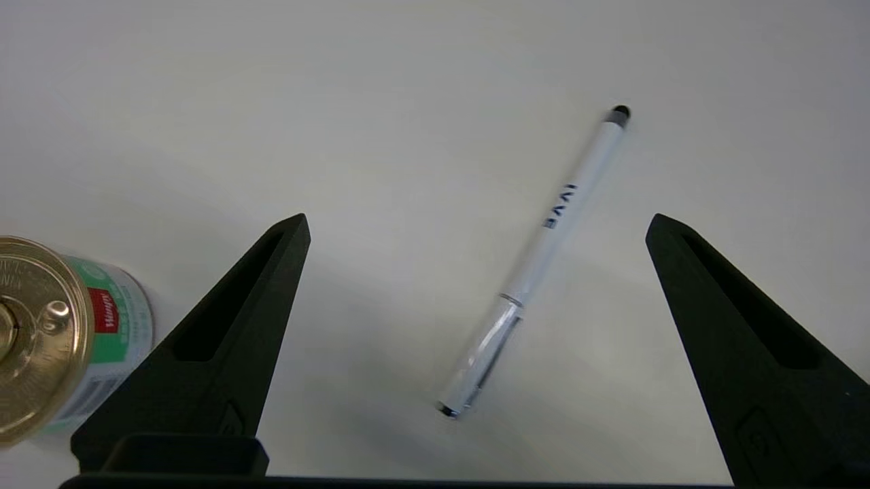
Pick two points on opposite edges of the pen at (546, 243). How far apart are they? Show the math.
True size ≈ 17.3 cm
Edges: (446, 415), (626, 107)
Size in pixels = √((626 − 446)² + (415 − 107)²) = 357 px
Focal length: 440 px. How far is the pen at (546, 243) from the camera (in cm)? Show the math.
Distance = focal length × true size ÷ size in pixels = 440 × 17.3 ÷ 357 = 21.3 cm
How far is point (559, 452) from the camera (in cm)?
18.7
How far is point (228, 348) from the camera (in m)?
0.082
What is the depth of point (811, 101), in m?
0.228
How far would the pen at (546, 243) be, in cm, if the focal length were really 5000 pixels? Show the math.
Distance = focal length × true size ÷ size in pixels = 5000 × 17.3 ÷ 357 = 242.3 cm
